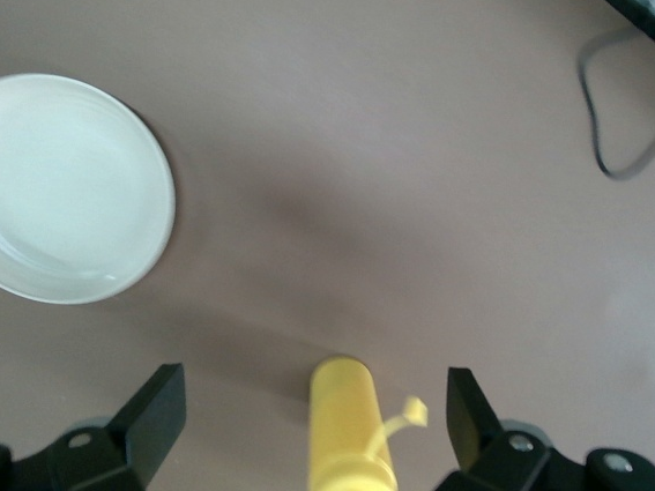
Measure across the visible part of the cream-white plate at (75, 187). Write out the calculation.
Physical size ≈ 19.5 cm
Edge pixels: (75, 81), (75, 303)
Apparent size = 303 − 81 = 222 px
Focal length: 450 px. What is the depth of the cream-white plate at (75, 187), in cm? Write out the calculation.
Distance = focal length × physical size / apparent size = 450 × 19.5 / 222 = 39.5 cm
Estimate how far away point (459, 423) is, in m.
0.131
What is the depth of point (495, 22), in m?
0.408
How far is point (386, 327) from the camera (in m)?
0.454
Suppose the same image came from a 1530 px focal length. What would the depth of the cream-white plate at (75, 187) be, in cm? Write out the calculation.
Distance = focal length × physical size / apparent size = 1530 × 19.5 / 222 = 134.4 cm
